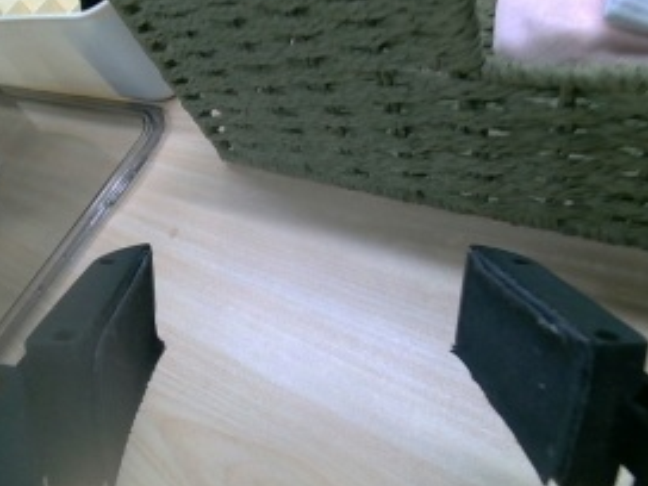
**Question:** Pick the farther one: pixel <410, 196> or pixel <20, 415>.
**Answer:** pixel <410, 196>

**Question:** What's the camera's distance to pixel <639, 237> (centimetres)?
**Answer:** 17.5

**Question:** Seen from the camera, which is farther off, pixel <406, 268> or pixel <525, 96>?
**Answer:** pixel <406, 268>

**Question:** Compute the depth of pixel <53, 156> in camera coordinates. (Unit: centimetres)
**Answer:** 34.8

**Question:** Compute the norm of the vector from pixel <410, 196> to pixel <406, 268>. (Unit: centimetres)
**Answer:** 3.1

**Question:** Find the depth of pixel <518, 451>. (Unit: centimetres)
**Answer:** 16.0

